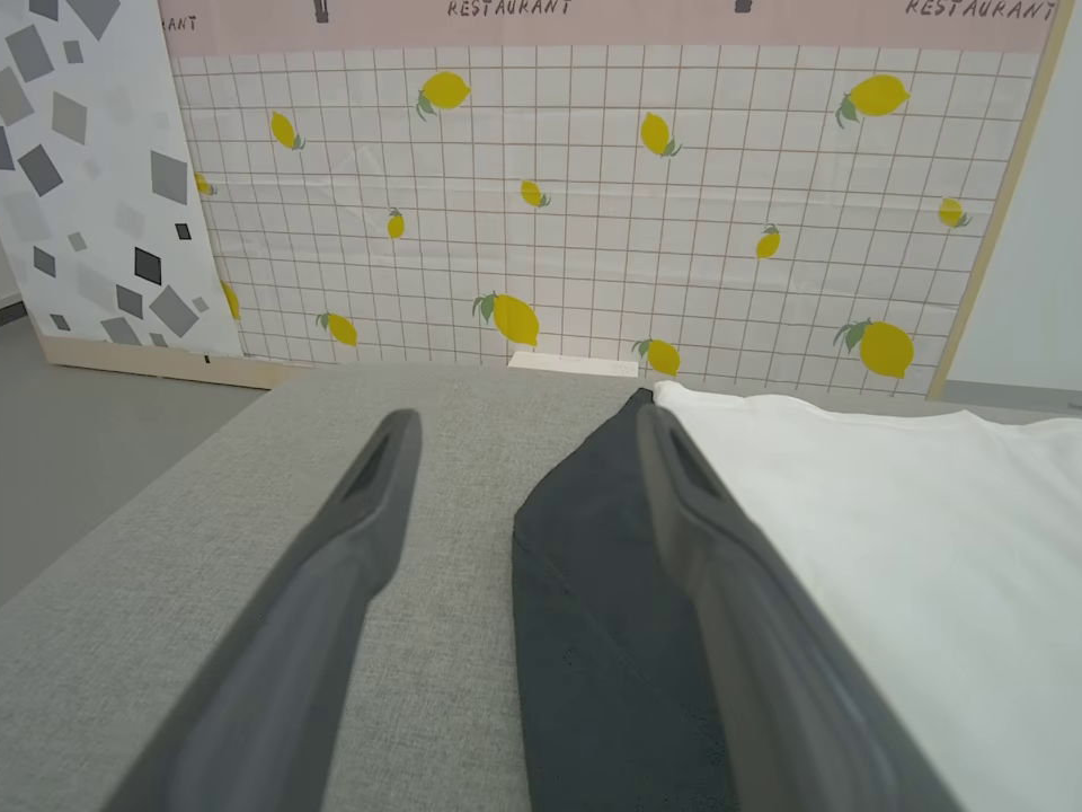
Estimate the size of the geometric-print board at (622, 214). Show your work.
True size ≈ 124.8 cm
Edges: (205, 203), (987, 224)
Size in the image = √((987 − 205)² + (224 − 203)²) = 782 px
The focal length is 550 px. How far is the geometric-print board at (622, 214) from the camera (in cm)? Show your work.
Distance = focal length × true size ÷ size in the image = 550 × 124.8 ÷ 782 = 87.8 cm
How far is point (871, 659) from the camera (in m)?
0.206
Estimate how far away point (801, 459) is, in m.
0.319
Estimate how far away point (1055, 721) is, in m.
0.181
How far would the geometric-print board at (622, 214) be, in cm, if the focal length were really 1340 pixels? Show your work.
Distance = focal length × true size ÷ size in the image = 1340 × 124.8 ÷ 782 = 213.9 cm
